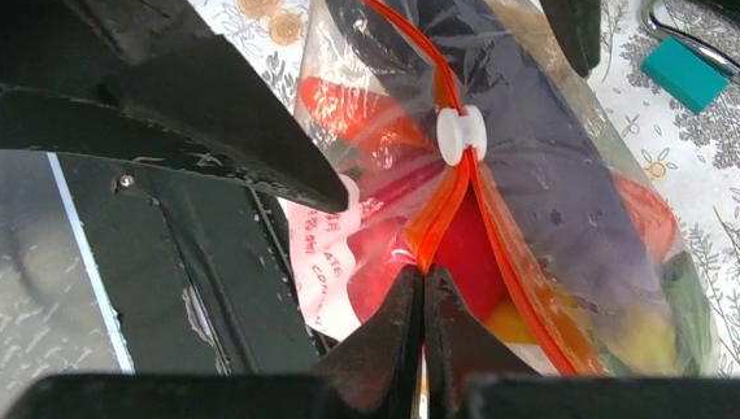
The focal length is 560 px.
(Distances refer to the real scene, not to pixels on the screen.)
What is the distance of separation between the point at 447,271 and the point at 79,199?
38.7 centimetres

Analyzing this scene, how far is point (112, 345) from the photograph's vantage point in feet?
1.325

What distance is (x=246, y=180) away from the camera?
0.134 meters

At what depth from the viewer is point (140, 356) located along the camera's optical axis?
1.301 ft

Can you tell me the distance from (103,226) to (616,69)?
0.383m

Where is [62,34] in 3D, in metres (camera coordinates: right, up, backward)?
(-0.049, 0.028, -0.095)

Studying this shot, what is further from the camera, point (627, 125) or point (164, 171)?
point (164, 171)

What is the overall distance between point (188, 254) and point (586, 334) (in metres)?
0.315

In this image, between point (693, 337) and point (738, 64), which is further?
point (738, 64)

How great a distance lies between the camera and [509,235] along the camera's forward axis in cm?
15.5

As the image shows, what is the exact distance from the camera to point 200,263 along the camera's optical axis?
0.404 meters

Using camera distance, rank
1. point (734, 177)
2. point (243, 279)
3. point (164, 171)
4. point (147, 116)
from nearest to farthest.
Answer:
point (147, 116) < point (734, 177) < point (243, 279) < point (164, 171)

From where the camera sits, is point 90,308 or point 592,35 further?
point 90,308

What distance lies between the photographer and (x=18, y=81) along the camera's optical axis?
3.30 inches

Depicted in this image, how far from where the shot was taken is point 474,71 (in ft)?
0.564

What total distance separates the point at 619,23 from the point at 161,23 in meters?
0.347

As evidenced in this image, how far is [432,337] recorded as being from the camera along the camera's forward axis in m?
0.093

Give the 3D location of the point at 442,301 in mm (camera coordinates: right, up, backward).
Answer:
(15, -18, -112)

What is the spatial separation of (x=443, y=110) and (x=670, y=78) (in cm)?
26.2

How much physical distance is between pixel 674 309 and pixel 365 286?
9.9 centimetres

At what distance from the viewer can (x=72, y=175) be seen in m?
0.448

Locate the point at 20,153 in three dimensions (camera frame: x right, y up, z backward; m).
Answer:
(-0.273, 0.044, -0.468)

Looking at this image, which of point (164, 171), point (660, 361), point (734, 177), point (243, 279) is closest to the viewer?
point (660, 361)
